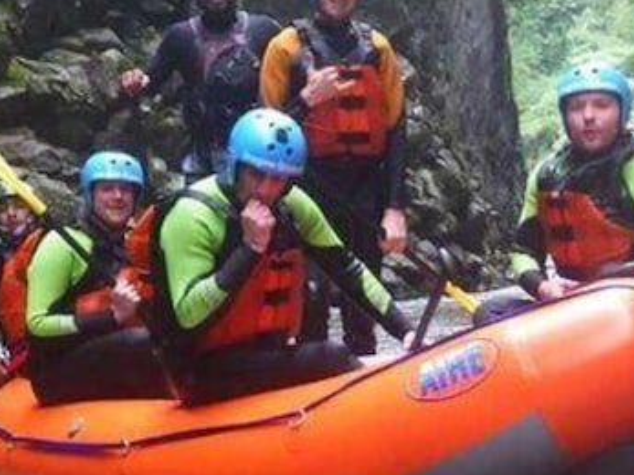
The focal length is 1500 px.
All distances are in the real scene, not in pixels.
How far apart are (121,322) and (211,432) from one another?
0.85 metres

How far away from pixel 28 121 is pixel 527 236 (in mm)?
9868

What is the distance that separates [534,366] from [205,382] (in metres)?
1.11

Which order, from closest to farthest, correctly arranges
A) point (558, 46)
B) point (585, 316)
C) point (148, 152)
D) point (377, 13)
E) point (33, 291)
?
point (585, 316)
point (33, 291)
point (148, 152)
point (377, 13)
point (558, 46)

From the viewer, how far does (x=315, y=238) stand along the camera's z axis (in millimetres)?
4532

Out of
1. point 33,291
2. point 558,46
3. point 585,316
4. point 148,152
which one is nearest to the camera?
point 585,316

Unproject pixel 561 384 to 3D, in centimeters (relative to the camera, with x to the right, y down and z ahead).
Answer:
(59, 35, 361)

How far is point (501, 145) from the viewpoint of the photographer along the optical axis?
76.1ft

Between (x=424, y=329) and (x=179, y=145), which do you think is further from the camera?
(x=179, y=145)

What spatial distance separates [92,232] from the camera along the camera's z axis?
544 cm

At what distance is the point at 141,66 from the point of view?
15.7 metres

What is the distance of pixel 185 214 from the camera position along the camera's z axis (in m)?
4.28

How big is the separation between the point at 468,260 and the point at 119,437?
13.4 metres

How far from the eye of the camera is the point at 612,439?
3.65 metres

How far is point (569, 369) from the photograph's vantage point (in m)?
3.62

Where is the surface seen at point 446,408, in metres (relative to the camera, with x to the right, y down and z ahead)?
(0.32, 0.42, 3.71)

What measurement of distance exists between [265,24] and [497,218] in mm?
14528

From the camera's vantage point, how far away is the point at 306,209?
14.8 ft

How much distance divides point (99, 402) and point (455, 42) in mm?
17010

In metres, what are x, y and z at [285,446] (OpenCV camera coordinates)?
(-0.08, 0.54, 3.90)

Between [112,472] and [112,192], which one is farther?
[112,192]

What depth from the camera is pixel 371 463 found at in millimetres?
3746
